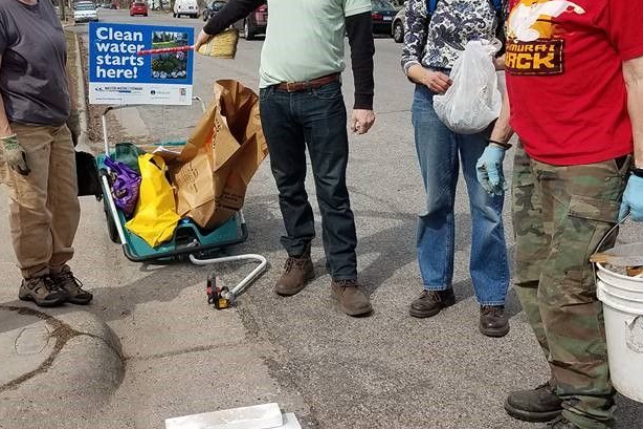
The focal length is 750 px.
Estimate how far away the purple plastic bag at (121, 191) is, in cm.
477.0
